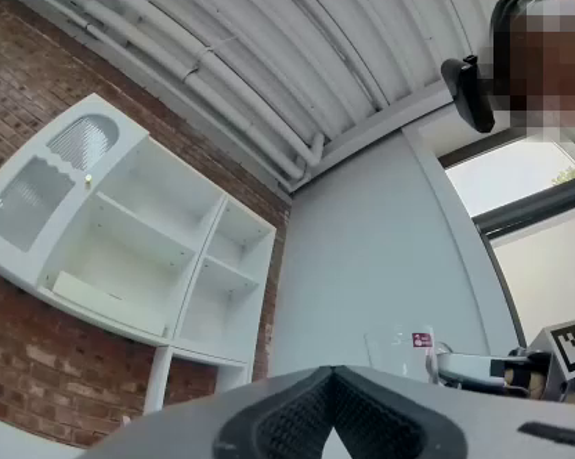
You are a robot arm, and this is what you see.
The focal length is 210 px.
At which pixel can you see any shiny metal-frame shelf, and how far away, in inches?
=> No shiny metal-frame shelf in view, so I can't say.
What's the depth of the shelf at pixel (145,245) in this frame (inches)?
=> 29.1 inches
For this image, determine the depth of point (436,136). (Unit: inches)
=> 49.4 inches
